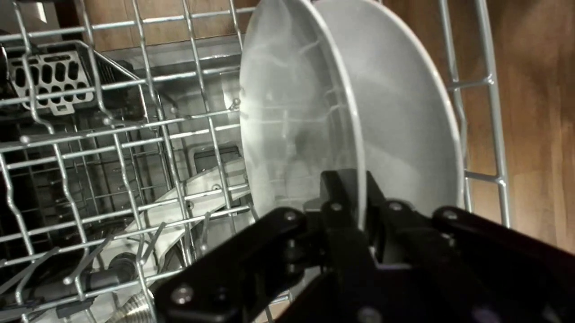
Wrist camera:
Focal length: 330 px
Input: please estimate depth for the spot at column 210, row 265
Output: That's 9.4 cm.
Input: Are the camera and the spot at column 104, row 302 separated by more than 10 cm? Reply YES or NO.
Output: YES.
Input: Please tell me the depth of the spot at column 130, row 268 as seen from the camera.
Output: The spot at column 130, row 268 sits about 30.2 cm away.
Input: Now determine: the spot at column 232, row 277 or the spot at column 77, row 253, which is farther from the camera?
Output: the spot at column 77, row 253
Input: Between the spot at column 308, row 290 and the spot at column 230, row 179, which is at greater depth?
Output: the spot at column 230, row 179
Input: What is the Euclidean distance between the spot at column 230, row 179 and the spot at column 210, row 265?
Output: My estimate is 24.6 cm.
